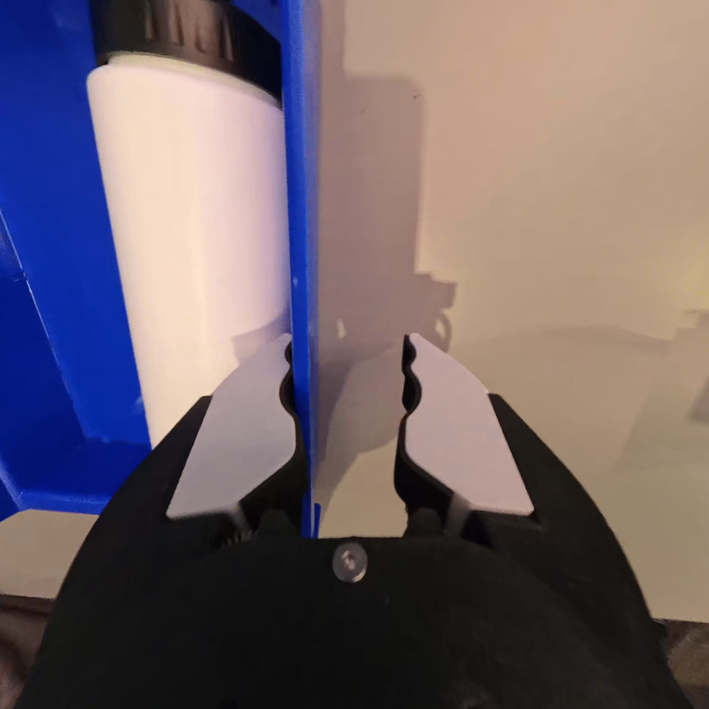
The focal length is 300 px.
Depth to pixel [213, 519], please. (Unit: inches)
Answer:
around 2.4 inches
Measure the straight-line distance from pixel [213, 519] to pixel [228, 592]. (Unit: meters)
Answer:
around 0.017 meters
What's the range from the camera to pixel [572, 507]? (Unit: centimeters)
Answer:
around 6.2 centimeters
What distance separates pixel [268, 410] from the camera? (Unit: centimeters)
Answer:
around 8.7 centimeters
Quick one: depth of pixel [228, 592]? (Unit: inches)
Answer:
around 1.8 inches
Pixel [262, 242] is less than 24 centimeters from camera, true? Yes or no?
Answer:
yes
